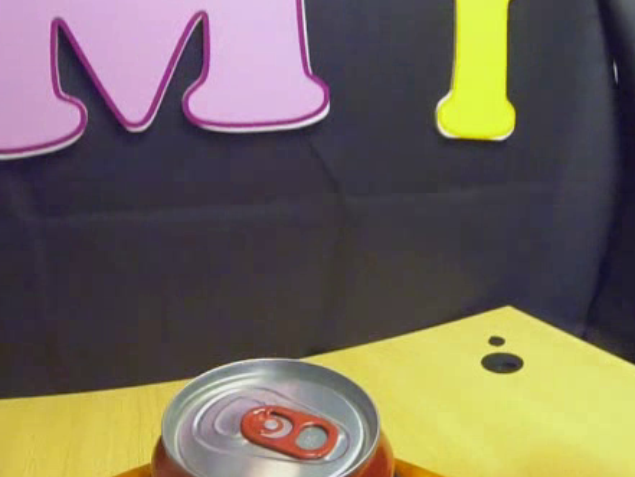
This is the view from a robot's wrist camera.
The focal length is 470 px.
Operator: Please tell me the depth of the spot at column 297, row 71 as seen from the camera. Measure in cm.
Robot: Its depth is about 44.2 cm.
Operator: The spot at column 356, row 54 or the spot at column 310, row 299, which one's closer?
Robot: It's the spot at column 356, row 54.
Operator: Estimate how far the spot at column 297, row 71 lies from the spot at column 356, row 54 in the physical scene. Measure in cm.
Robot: They're about 7.5 cm apart.
